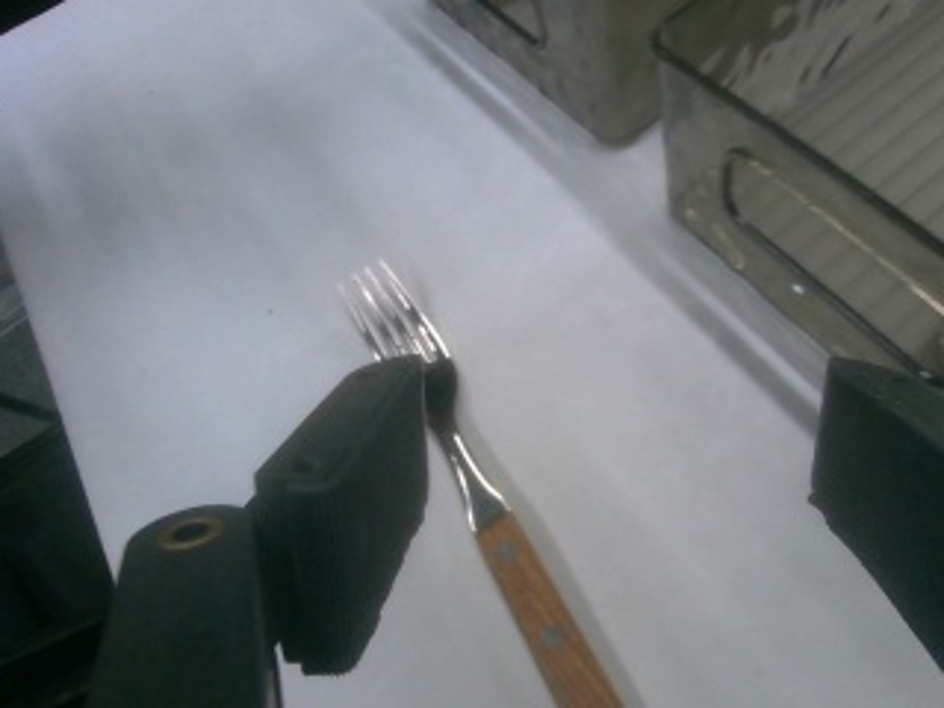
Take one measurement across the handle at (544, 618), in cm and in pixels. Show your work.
Actual size ≈ 1.4 cm
Endpoints: (523, 631), (564, 607)
Apparent size = √((564 − 523)² + (631 − 607)²) = 48 px
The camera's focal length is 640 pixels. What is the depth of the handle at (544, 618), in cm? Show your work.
Depth = focal length × actual size ÷ apparent size = 640 × 1.4 ÷ 48 = 18.7 cm
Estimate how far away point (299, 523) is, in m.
0.065
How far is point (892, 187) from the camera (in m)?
0.226
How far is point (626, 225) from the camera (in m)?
0.241
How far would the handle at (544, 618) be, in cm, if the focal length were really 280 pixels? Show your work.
Depth = focal length × actual size ÷ apparent size = 280 × 1.4 ÷ 48 = 8.2 cm
